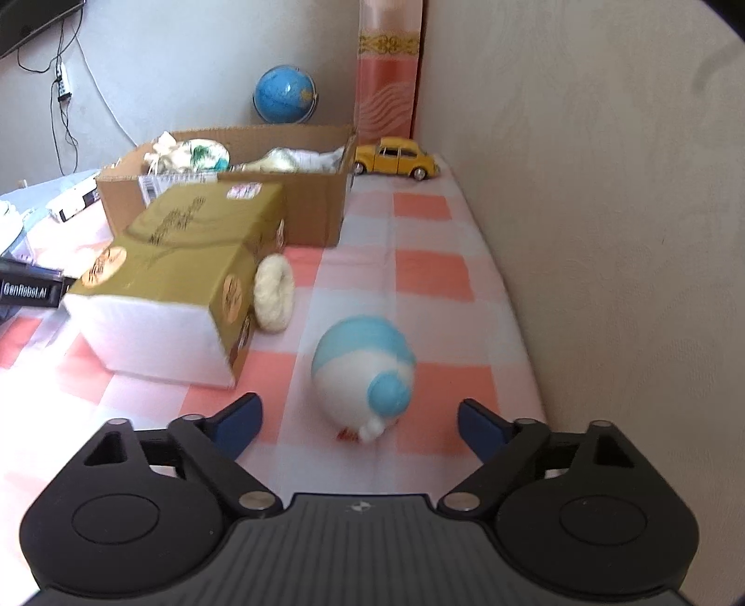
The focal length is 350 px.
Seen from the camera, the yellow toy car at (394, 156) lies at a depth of 38cm.
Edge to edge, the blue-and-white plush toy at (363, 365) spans 4cm.
